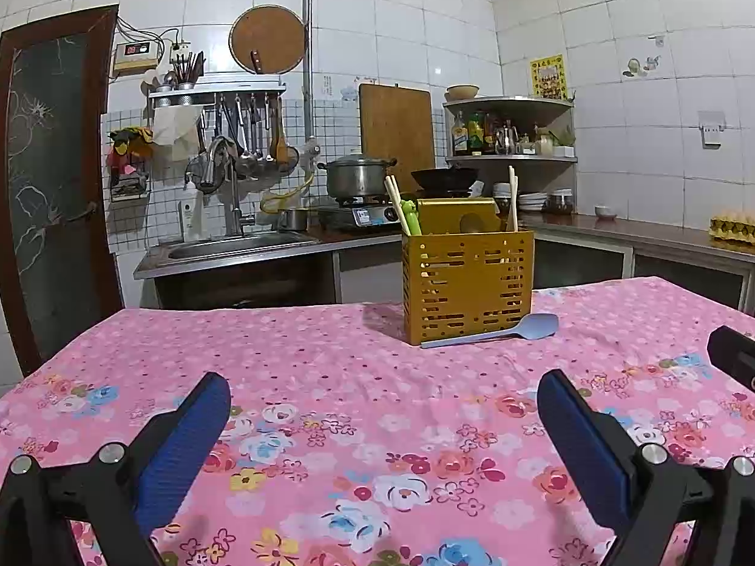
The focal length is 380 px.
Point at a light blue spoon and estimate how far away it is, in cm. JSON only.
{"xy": [534, 326], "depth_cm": 43.5}
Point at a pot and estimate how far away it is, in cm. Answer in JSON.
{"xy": [352, 175], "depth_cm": 140.9}
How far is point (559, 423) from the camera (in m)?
0.092
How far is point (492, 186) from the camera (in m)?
2.158
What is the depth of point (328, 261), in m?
1.202
